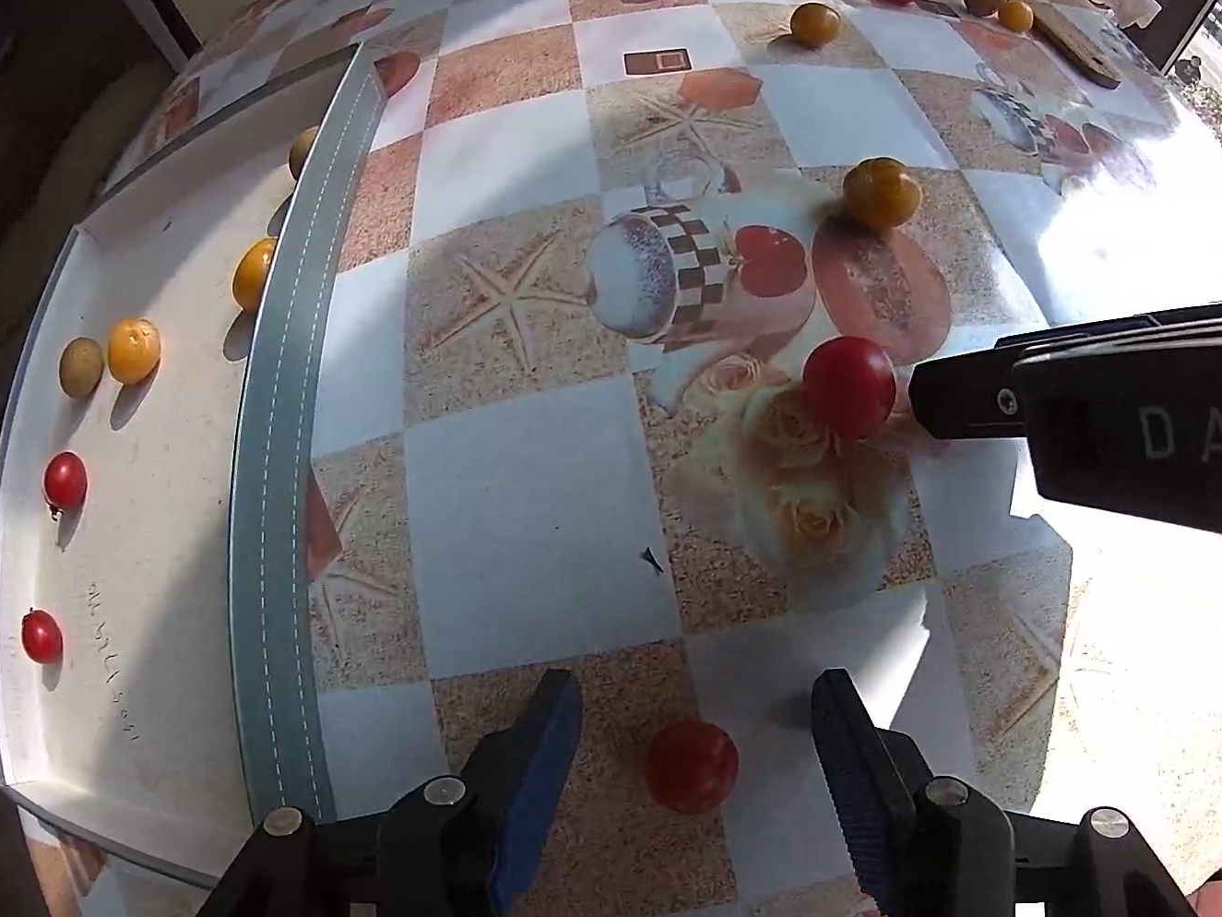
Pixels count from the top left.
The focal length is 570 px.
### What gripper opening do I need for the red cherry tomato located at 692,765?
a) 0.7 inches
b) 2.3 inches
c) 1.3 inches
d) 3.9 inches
a

